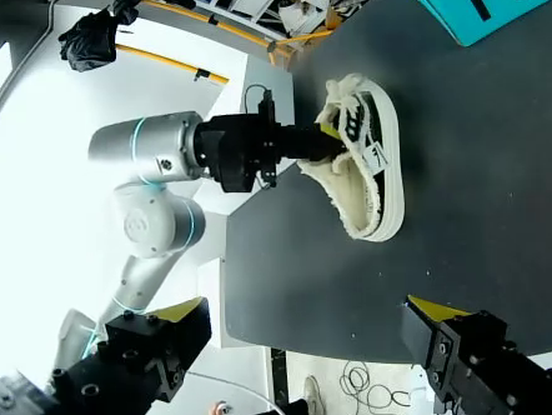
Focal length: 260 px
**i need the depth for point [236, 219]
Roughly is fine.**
0.77 meters.

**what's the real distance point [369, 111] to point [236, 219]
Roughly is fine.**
0.53 meters.

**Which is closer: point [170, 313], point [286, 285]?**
Point [170, 313].

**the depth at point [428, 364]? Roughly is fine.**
0.07 meters.

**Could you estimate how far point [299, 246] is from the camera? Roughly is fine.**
0.48 meters.

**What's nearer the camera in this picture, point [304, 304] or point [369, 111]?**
Point [369, 111].

